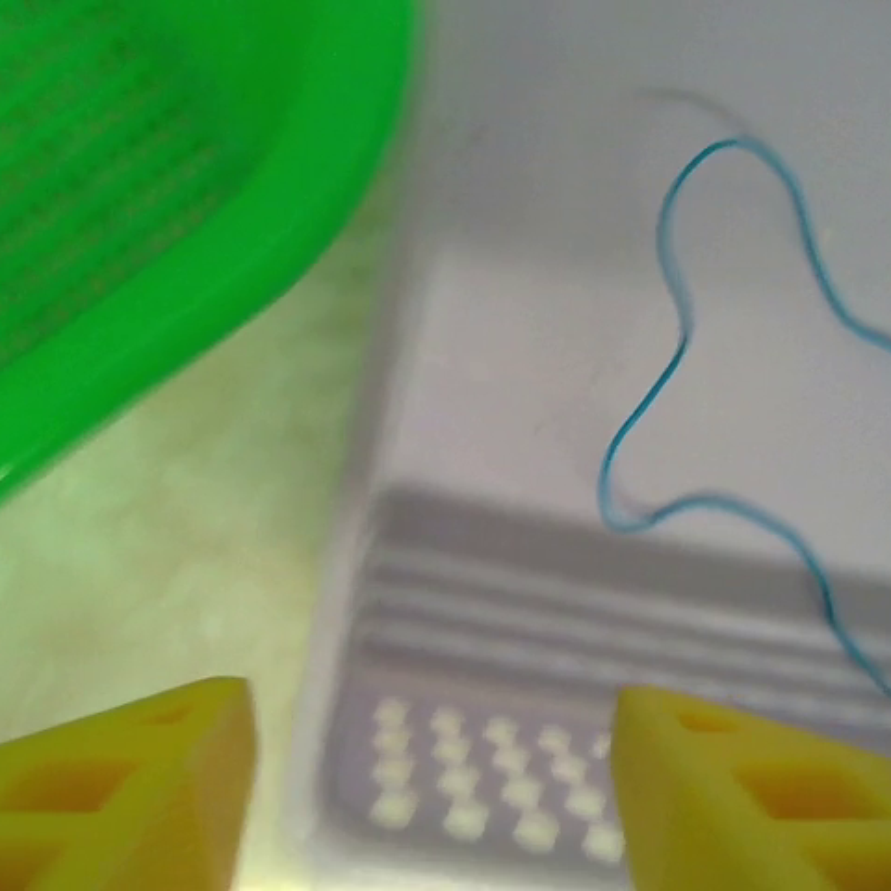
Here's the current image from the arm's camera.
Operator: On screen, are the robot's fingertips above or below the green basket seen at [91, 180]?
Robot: The robot's fingertips appear below the green basket seen at [91, 180] in the photo.
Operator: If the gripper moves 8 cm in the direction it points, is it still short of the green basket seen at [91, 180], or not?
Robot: yes
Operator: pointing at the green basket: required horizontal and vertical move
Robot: Adjust 9.5 cm left and 5.1 cm up.
